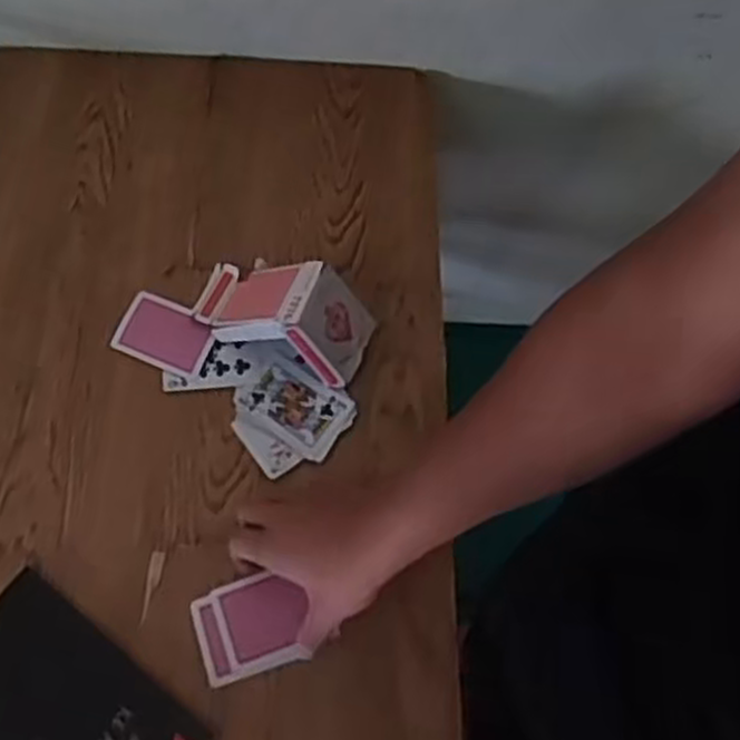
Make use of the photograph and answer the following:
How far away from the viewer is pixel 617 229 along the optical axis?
1.22 m

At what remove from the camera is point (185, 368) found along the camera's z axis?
0.77m

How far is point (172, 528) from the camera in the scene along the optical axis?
73.2 centimetres

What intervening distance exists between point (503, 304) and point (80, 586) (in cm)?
88.9

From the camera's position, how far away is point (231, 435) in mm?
763

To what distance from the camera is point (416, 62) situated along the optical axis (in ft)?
3.03

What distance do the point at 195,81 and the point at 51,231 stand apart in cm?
23.0

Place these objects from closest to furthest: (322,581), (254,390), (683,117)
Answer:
(322,581)
(254,390)
(683,117)

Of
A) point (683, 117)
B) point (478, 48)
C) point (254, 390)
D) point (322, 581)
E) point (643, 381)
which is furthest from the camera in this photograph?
point (683, 117)

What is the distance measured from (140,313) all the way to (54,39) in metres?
0.34

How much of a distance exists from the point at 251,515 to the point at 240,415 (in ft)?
0.36

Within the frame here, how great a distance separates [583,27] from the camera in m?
0.89

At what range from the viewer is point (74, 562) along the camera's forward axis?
0.71 m

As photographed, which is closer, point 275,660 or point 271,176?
point 275,660

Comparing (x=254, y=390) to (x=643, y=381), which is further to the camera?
(x=254, y=390)

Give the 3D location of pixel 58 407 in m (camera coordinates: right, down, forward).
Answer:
(-0.270, 0.033, 0.756)

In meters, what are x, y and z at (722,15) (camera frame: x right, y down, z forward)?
(0.346, -0.352, 0.884)

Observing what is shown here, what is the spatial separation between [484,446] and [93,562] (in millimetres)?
365

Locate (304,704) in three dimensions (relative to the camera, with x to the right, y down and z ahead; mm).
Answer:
(-53, 238, 705)

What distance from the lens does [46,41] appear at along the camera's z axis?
87.1cm

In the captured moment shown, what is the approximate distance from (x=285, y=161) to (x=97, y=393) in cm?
29.4

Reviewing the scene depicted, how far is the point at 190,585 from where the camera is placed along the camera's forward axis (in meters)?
0.72

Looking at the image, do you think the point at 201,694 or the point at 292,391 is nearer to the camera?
the point at 201,694
